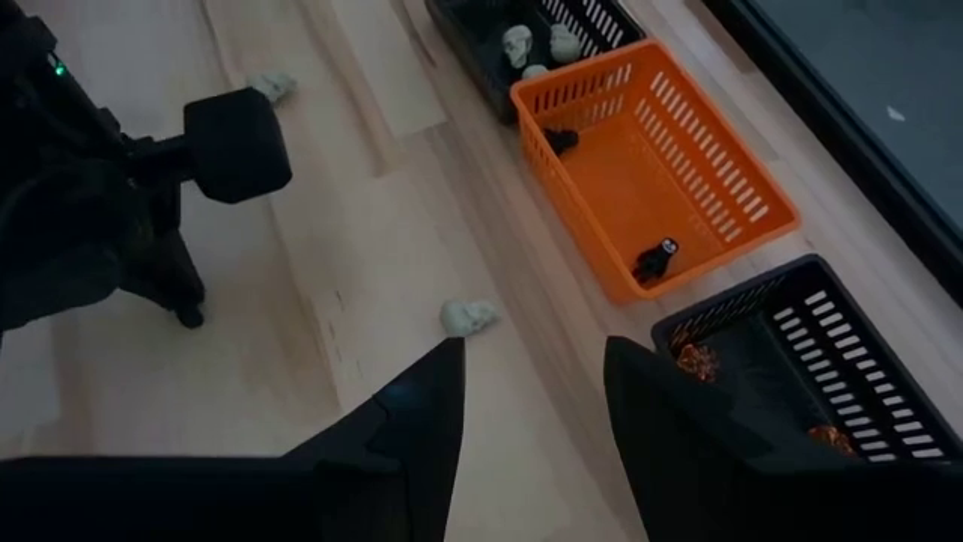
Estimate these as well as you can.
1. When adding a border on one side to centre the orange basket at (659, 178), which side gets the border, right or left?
right
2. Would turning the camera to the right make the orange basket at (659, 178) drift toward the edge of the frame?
no
